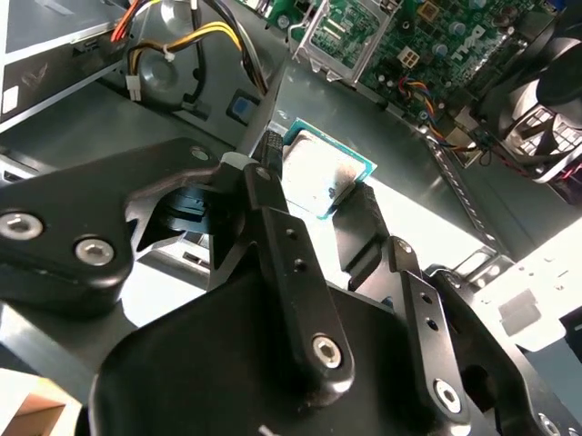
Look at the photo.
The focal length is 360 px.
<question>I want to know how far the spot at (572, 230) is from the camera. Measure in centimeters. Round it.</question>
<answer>Its depth is about 16 cm.</answer>
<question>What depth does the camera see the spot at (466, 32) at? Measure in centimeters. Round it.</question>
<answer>The depth is 25 cm.</answer>
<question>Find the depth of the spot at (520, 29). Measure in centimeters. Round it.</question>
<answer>Maybe 24 cm.</answer>
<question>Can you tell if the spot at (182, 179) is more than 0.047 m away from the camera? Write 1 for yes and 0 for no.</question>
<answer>1</answer>
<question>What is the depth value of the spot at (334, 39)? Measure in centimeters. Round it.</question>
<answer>That's 26 cm.</answer>
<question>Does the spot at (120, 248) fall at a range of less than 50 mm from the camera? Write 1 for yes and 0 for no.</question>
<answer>0</answer>
